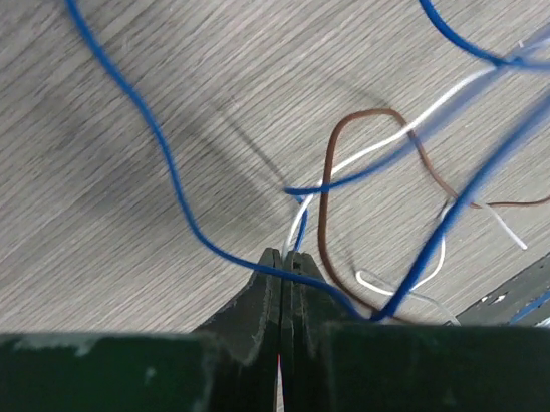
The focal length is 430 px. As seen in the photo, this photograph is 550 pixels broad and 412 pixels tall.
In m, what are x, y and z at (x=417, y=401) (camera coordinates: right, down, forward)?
(0.010, 0.014, 0.030)

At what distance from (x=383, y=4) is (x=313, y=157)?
0.167 ft

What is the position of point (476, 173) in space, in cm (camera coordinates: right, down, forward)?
(8.8, -1.4, 18.4)

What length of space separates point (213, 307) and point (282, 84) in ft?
0.32

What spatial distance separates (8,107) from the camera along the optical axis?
0.334ft

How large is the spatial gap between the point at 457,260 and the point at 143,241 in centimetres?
16.6

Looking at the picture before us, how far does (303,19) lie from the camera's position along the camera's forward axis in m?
0.11

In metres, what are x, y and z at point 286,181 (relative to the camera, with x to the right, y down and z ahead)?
(0.004, -0.008, 0.148)

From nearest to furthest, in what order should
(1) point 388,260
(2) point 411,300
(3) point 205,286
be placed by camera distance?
(3) point 205,286 → (1) point 388,260 → (2) point 411,300

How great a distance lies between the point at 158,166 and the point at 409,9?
0.278 feet

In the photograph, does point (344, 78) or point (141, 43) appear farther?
point (344, 78)

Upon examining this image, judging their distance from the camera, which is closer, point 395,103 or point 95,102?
point 95,102

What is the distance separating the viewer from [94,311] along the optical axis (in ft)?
0.51

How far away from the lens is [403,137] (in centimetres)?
15.4

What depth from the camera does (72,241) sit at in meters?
0.13

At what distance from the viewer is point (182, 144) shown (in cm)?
12.4

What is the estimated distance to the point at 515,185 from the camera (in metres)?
0.20

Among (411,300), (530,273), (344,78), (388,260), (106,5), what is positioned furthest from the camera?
(530,273)

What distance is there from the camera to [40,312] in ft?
0.48

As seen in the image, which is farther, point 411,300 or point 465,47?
point 411,300

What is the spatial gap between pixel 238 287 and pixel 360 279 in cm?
6.3

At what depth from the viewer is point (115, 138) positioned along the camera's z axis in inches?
4.57

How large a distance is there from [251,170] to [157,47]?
0.159 ft
